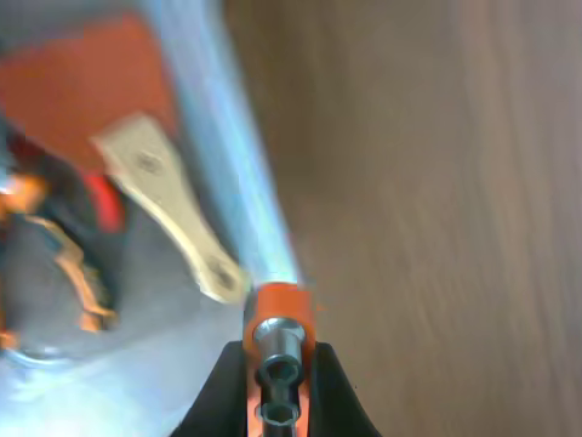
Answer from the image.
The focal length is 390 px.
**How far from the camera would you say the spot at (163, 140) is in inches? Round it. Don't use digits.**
nine inches

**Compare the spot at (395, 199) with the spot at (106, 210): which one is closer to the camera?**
the spot at (106, 210)

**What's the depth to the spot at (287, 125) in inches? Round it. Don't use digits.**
eleven inches

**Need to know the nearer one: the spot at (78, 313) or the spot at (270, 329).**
the spot at (270, 329)

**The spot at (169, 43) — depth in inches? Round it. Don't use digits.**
ten inches

